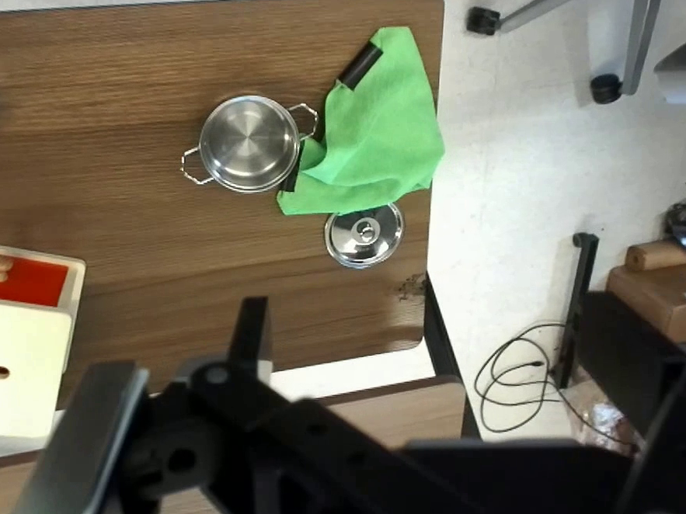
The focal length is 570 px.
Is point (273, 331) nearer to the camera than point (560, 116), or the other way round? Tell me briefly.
Going with point (273, 331).
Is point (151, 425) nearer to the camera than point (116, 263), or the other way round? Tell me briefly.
Going with point (151, 425).
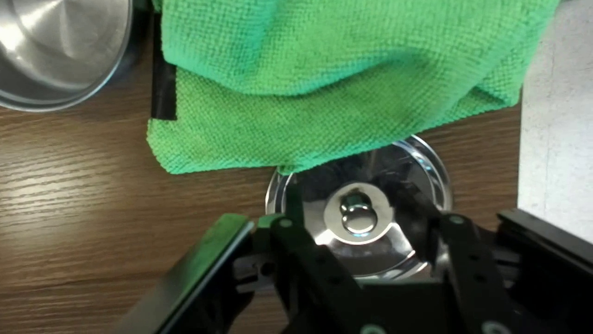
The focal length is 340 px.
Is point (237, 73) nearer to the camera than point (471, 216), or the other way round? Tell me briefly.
Going with point (237, 73).
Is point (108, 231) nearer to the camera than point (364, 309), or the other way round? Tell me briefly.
Going with point (364, 309).
